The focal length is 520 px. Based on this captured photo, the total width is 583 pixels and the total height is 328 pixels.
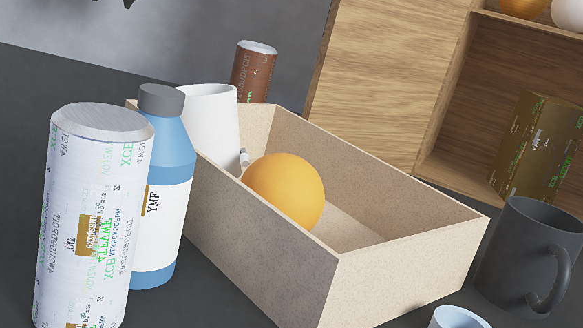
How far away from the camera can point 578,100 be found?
0.812 m

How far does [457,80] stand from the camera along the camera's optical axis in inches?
34.37

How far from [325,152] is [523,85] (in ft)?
1.412

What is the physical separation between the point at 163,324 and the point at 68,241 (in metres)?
0.096

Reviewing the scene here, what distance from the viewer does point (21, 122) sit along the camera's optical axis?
591 mm

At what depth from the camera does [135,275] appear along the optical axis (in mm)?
360

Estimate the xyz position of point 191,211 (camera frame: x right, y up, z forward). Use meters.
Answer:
(-0.084, -0.040, 0.440)

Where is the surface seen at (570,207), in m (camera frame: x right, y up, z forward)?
(0.428, -0.066, 0.803)

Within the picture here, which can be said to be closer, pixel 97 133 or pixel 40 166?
pixel 97 133

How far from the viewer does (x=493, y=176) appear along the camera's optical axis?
31.50 inches

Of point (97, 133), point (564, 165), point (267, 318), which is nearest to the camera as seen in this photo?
point (97, 133)

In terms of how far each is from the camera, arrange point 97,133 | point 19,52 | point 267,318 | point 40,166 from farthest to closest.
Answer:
point 19,52 > point 40,166 > point 267,318 > point 97,133

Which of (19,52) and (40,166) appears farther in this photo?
(19,52)

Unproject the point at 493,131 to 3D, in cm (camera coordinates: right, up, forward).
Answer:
(33.7, 5.3, 87.2)

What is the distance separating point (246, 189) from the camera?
38.6 centimetres

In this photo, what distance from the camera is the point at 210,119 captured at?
478mm

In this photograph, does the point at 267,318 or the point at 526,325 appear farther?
the point at 526,325

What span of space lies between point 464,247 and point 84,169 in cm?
32.0

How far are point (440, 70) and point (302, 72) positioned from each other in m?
0.307

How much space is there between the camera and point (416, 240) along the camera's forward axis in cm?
38.0

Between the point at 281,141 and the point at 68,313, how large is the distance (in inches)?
15.19

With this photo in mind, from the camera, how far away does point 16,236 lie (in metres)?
0.389

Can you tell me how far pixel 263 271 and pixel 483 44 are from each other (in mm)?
639
